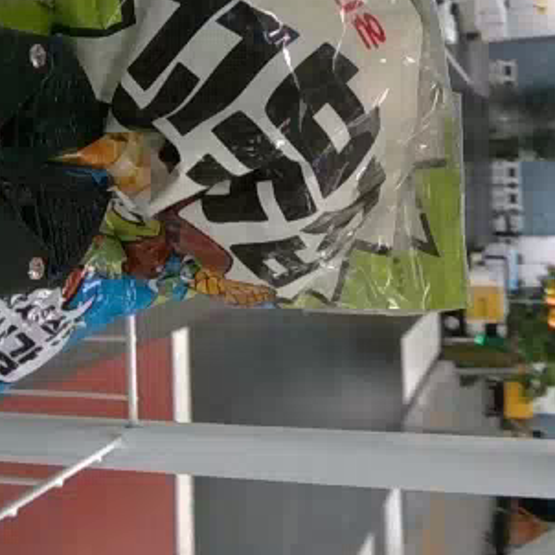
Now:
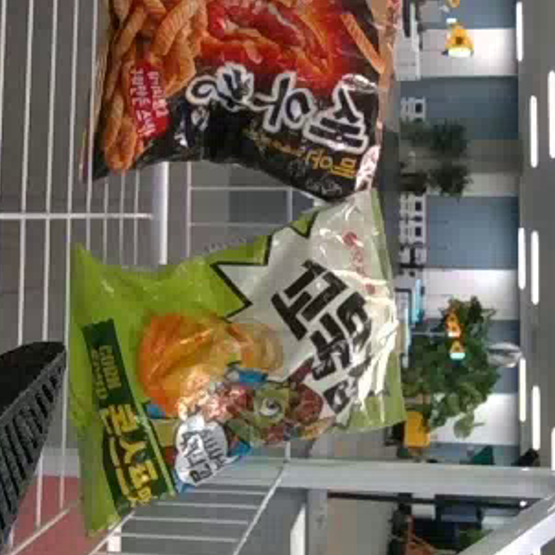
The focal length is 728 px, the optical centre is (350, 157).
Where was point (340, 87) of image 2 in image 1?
out of view
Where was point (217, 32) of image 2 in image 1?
out of view
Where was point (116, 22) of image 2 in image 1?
out of view
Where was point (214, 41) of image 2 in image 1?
out of view
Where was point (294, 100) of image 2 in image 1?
out of view
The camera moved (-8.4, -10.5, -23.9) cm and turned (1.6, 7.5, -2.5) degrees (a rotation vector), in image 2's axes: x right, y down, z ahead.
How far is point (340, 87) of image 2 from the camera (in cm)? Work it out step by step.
Same point in image 1: out of view, so can't triangulate
Depth ≈ 47.0 cm
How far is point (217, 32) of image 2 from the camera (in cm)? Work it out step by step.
Same point in image 1: out of view, so can't triangulate
Depth ≈ 45.9 cm
